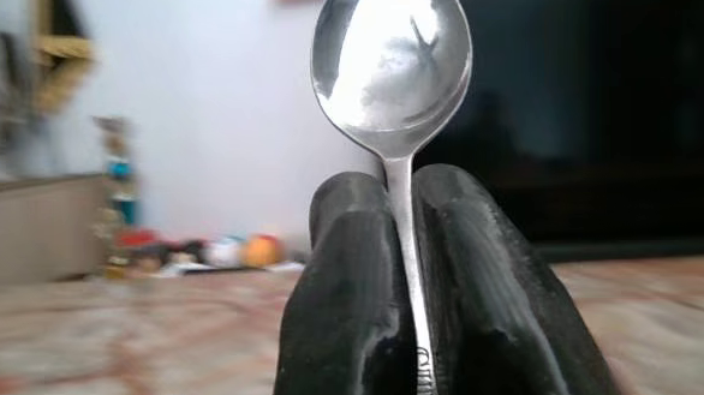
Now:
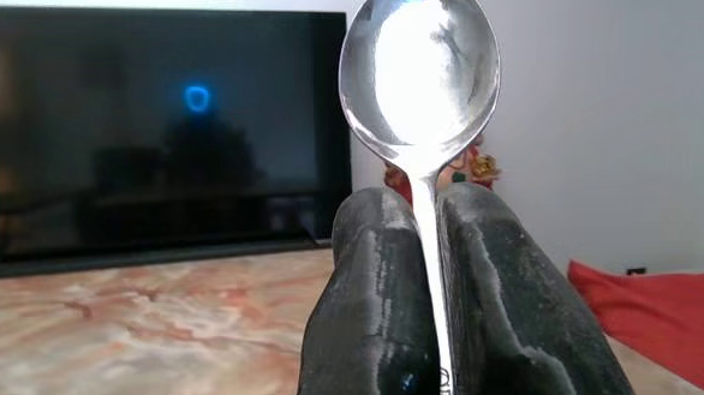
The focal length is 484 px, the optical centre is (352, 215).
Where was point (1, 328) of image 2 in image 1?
[175, 323]
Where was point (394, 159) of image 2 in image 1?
moved
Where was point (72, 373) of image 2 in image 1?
[223, 387]
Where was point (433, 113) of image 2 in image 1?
moved
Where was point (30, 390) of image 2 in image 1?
out of view
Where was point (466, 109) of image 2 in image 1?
moved
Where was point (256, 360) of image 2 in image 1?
out of view
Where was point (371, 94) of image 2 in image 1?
moved
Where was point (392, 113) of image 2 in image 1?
moved
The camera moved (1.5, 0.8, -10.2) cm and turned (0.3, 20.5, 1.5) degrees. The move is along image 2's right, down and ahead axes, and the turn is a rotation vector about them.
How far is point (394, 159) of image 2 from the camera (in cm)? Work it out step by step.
Match in image 1: it moved, so can't triangulate
Depth by eye ≈ 11.6 cm
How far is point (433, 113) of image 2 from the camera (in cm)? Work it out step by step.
Match in image 1: it moved, so can't triangulate
Depth by eye ≈ 11.6 cm
